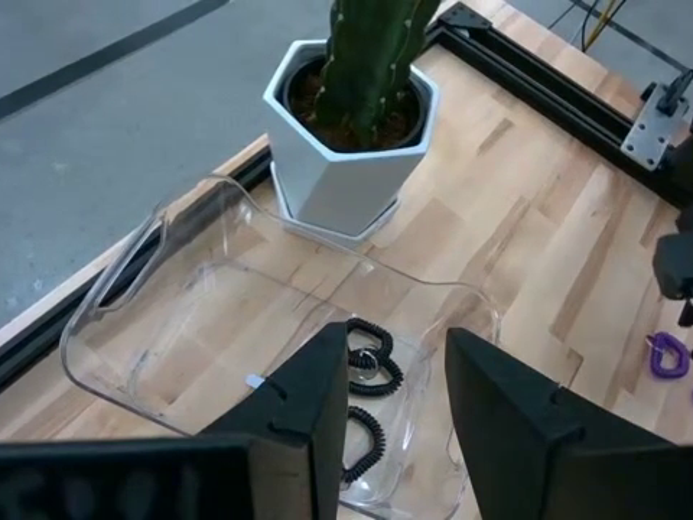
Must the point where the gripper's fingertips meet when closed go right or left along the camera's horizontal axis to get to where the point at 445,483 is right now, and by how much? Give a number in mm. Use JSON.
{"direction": "right", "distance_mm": 67}

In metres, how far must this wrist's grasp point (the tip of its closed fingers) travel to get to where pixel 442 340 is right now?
0.338

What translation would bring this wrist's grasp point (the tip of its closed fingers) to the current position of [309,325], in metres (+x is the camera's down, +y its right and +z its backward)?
(0.038, -0.046, -0.307)

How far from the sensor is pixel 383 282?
45.1 centimetres

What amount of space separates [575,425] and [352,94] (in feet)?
1.201

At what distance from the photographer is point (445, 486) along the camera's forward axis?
0.372 meters

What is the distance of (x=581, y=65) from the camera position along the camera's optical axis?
674 millimetres

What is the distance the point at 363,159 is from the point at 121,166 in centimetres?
123.5

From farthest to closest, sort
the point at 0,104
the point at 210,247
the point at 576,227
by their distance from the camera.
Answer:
1. the point at 0,104
2. the point at 576,227
3. the point at 210,247

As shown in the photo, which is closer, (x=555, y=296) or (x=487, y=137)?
(x=555, y=296)

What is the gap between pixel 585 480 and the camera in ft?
0.174

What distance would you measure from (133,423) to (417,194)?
346mm

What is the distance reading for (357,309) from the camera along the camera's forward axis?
0.433 metres

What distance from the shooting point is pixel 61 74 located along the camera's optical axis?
1542mm

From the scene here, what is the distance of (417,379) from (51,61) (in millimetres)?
1721

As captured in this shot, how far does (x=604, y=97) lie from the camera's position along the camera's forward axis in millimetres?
646

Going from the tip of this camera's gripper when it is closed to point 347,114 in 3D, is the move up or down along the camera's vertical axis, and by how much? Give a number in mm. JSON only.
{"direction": "up", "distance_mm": 148}

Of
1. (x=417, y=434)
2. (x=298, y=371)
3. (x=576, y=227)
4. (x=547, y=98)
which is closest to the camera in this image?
(x=298, y=371)

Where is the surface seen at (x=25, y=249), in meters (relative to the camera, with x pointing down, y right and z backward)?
(-0.029, -0.850, -1.253)

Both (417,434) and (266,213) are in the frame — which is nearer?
(417,434)

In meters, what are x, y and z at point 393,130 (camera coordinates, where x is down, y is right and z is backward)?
(-0.121, 0.044, -0.439)

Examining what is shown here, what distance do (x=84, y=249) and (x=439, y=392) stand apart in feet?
3.893

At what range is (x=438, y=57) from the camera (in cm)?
62.7

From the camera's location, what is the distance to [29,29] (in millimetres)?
1603

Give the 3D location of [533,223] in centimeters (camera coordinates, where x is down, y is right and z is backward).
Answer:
(-4.2, 21.2, -52.2)

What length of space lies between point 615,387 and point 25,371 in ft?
1.686
